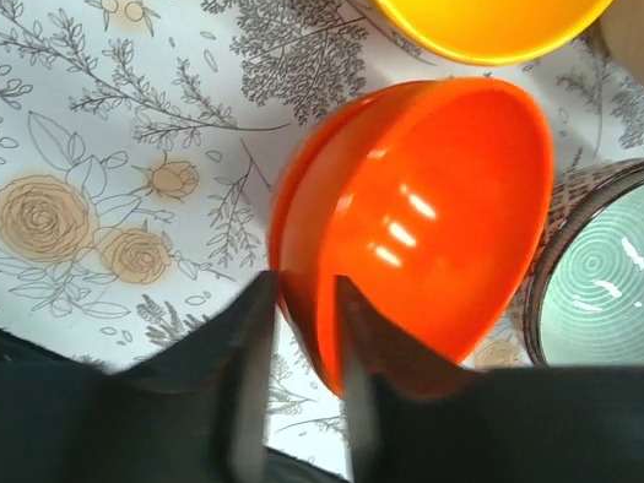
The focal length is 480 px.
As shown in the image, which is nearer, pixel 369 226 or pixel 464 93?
pixel 464 93

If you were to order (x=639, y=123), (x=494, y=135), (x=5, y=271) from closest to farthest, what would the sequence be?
(x=494, y=135)
(x=5, y=271)
(x=639, y=123)

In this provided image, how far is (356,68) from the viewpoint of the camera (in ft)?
0.680

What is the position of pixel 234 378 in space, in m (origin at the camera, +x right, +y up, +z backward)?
(-0.014, -0.022, -0.076)

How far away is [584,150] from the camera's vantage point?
0.834 feet

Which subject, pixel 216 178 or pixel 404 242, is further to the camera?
pixel 216 178

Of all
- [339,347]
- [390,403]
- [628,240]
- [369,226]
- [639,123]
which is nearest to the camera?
[390,403]

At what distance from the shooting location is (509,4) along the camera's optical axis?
0.564ft

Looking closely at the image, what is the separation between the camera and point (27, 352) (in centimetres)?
21.5

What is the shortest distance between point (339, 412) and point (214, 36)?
0.208 metres

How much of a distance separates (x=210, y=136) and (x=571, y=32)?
0.141 metres

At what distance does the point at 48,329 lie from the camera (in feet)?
0.706

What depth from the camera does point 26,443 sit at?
3.1 cm

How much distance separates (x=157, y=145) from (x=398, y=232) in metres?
0.105

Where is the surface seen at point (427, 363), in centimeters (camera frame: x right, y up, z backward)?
(1.7, -2.0, -8.1)

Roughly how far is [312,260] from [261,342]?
2.4cm

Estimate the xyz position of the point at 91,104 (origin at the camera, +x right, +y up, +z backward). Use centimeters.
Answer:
(-9.1, 5.4, -18.6)

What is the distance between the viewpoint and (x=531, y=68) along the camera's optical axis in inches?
9.01

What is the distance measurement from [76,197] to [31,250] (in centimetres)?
3.1

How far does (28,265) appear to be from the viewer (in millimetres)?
203

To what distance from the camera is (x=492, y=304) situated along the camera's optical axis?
0.629 ft

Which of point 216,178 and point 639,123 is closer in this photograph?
point 216,178

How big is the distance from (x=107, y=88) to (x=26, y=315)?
0.354 feet
